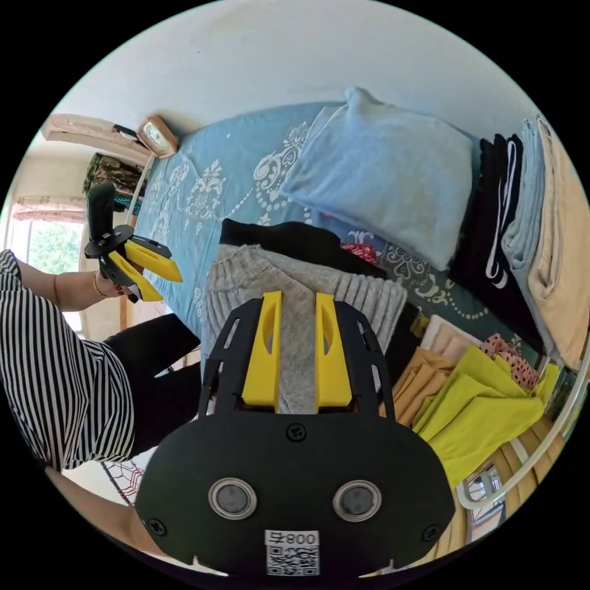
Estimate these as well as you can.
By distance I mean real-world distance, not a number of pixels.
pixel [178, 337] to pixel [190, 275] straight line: 0.250 m
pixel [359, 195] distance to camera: 0.195 m
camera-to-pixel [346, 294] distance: 0.153 m
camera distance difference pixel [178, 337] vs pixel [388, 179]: 0.402 m
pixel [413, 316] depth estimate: 0.195 m
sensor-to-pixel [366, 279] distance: 0.158 m
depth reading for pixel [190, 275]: 0.520 m
